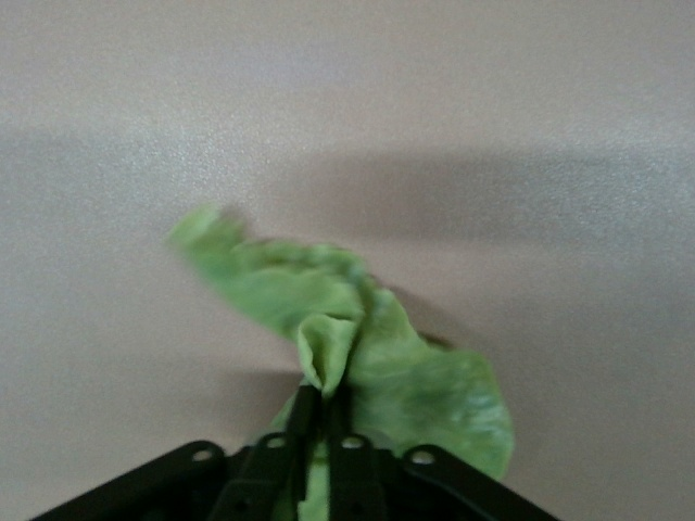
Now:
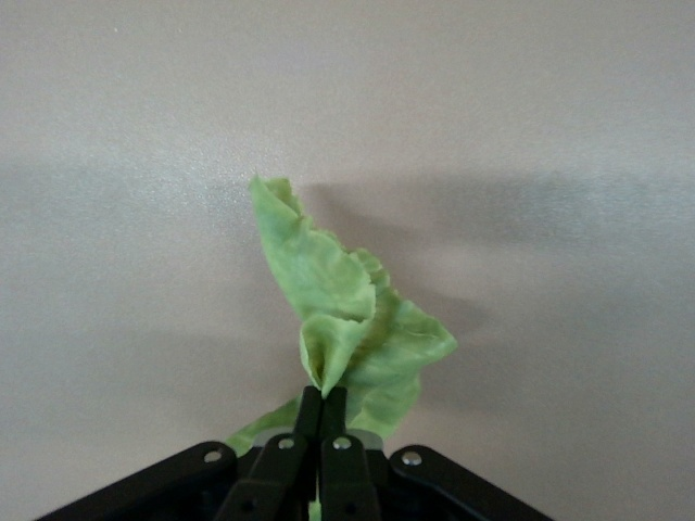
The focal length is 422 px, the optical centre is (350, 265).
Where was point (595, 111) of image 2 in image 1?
out of view
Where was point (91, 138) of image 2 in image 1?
[27, 62]
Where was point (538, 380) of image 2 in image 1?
[619, 392]
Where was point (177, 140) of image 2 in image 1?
[145, 67]
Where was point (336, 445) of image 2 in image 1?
on the gripper
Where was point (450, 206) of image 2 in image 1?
[514, 161]
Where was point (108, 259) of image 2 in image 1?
[56, 230]
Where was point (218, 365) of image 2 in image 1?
[203, 368]
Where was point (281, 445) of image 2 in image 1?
on the gripper
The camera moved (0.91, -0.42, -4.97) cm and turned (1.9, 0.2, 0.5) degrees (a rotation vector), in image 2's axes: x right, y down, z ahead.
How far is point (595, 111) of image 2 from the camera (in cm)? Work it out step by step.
Same point in image 1: out of view, so can't triangulate
Depth ≈ 18.6 cm
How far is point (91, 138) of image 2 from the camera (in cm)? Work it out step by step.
Same point in image 1: (27, 62)
Lens distortion: small
Corrected for the turn = (27, 62) rotated by (-1.9, -0.2, -0.5) degrees = (28, 81)
Parallax in x = 28 - 91 = -63 px
Pixels from centre = 28 - 350 = -322 px
Depth = (focal length * move right - pixels from centre * move ahead) / parallax = (422 * 0.91 - (-322) * (-4.97)) / (-63) = (384.02 - 1600.34) / (-63) = -1216.32 / (-63) = 19.3 cm
